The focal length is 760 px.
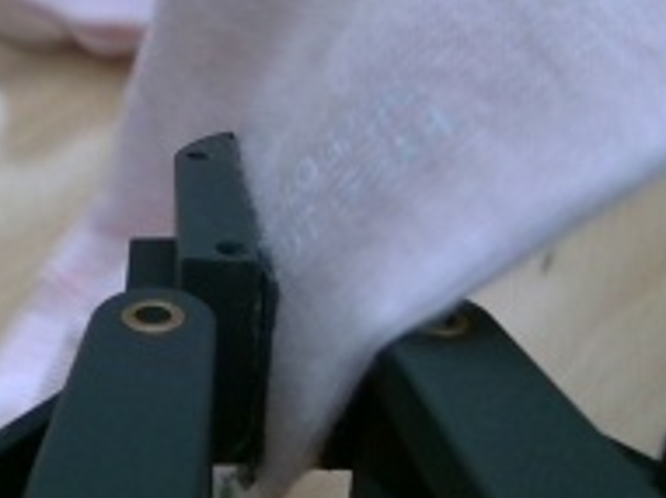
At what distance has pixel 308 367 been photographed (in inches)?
3.33

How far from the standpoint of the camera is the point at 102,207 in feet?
0.543

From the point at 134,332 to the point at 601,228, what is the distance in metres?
0.138

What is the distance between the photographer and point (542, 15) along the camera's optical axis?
83mm

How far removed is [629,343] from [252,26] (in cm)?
10.0

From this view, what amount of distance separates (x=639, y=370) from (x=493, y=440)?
0.109 metres

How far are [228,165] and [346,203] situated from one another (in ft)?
0.084

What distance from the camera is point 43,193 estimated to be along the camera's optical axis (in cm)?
17.5

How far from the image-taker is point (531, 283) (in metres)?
0.173

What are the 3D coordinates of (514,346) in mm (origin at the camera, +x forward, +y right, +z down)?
(78, 17, 9)

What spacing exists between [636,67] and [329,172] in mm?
33

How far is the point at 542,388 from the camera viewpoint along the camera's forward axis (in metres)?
0.071

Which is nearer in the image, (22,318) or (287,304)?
(287,304)

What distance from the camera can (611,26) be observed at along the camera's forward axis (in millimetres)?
81

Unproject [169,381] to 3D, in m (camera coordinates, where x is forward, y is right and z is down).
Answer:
(0.064, -0.014, 0.011)

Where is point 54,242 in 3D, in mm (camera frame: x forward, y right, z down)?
(166, -64, -1)

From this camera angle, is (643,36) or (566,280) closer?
(643,36)

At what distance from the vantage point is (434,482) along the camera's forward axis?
6.6 centimetres

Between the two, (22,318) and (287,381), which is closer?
(287,381)

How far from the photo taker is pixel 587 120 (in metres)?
0.082

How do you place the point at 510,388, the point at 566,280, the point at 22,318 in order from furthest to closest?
the point at 566,280
the point at 22,318
the point at 510,388

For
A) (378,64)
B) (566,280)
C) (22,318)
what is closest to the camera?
(378,64)

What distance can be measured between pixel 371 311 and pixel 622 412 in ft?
0.303
